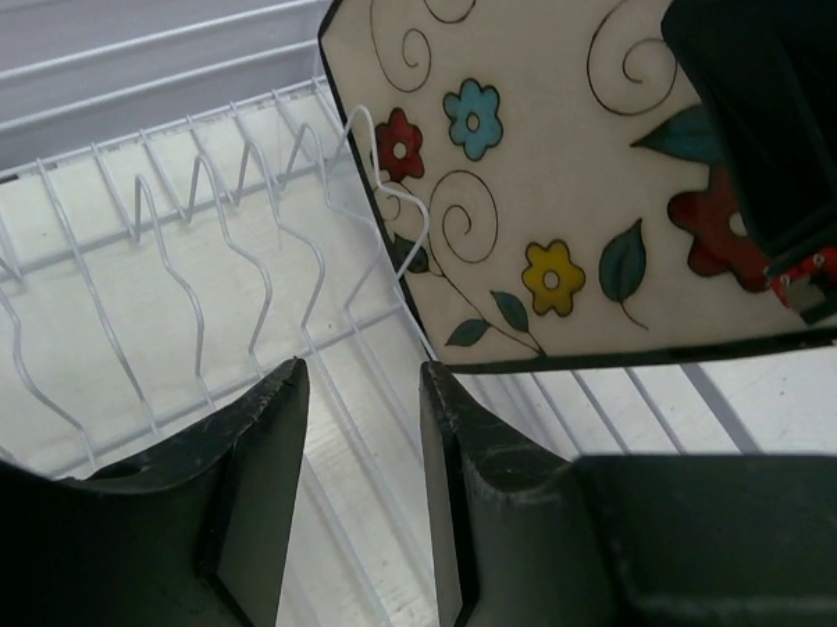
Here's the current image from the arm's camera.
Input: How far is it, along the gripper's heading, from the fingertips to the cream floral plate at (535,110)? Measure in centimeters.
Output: Roughly 12.2 centimeters ahead of the tips.
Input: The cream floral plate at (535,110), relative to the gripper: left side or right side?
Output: Hmm, right.
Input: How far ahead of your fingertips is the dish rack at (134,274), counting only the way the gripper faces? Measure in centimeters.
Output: 12.9 centimeters in the pointing direction.
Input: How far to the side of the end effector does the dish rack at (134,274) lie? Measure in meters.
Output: Maybe 0.136 meters to the left.
